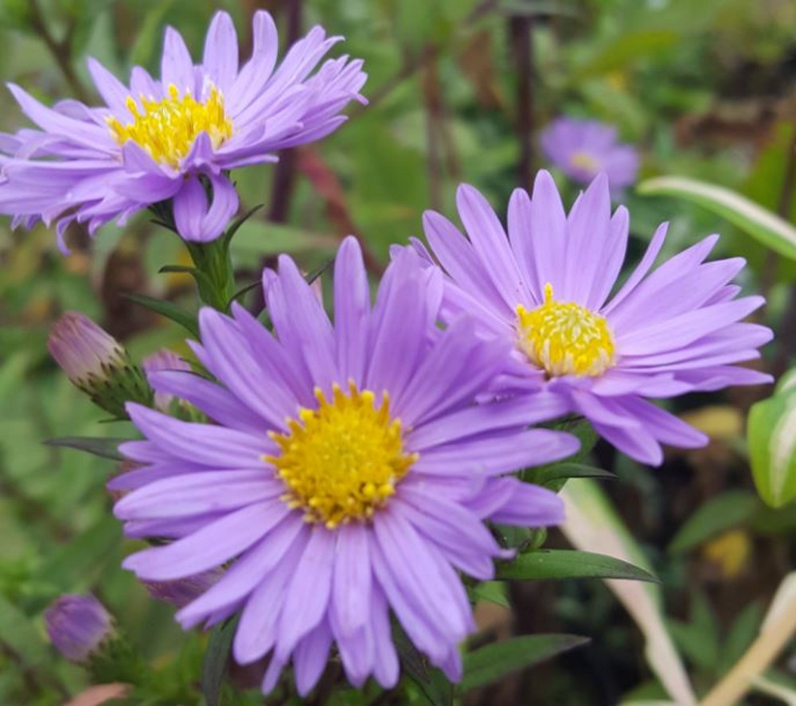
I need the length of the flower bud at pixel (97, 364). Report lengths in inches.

0.4 in

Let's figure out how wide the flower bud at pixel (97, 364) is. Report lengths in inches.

0.2 in

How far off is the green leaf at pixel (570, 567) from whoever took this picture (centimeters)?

12.2 cm

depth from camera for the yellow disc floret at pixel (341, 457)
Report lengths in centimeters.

12.1 cm

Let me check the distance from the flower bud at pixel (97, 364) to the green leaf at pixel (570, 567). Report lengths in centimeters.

4.6 cm

